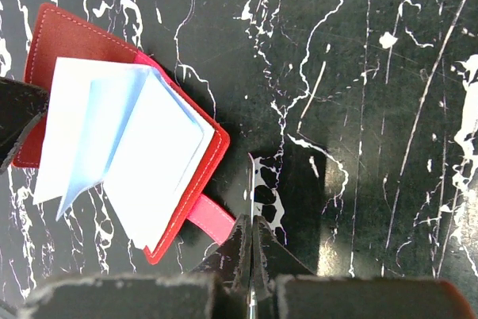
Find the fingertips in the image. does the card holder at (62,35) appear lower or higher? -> Higher
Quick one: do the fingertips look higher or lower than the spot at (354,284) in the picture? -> Higher
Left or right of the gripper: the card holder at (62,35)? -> left
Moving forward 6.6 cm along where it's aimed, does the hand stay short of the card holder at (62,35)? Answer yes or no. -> Yes
